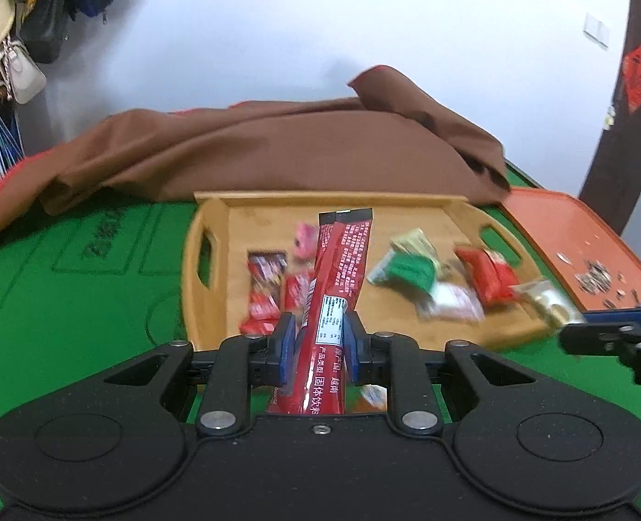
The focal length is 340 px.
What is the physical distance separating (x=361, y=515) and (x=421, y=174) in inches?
19.87

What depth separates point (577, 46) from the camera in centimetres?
80.6

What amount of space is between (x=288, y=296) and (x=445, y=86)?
914 mm

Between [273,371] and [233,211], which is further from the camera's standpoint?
[233,211]

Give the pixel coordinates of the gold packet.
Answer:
(547,301)

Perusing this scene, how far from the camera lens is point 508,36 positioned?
2.607 feet

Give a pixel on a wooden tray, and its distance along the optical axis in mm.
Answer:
(213, 223), 350 mm

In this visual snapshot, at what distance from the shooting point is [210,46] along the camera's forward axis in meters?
0.737

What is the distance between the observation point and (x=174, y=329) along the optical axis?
0.888 ft

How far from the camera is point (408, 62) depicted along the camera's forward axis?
2.751 feet

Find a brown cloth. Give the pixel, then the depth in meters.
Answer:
(254, 149), 0.421 meters

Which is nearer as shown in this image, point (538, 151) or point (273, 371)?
point (273, 371)

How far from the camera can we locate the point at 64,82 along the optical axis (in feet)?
2.263

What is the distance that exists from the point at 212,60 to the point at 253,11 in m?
0.169

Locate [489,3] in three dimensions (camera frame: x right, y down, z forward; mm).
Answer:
(514, -761, 726)

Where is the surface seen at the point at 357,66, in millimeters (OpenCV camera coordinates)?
(103, -529, 833)

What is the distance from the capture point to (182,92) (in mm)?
803

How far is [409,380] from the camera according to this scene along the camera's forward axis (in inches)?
3.08

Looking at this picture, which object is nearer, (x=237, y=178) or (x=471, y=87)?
(x=237, y=178)

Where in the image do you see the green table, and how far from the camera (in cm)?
[47, 306], 25.6 cm

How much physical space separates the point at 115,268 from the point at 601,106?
65.41 inches

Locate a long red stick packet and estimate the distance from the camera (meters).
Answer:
[339, 278], 0.179 meters
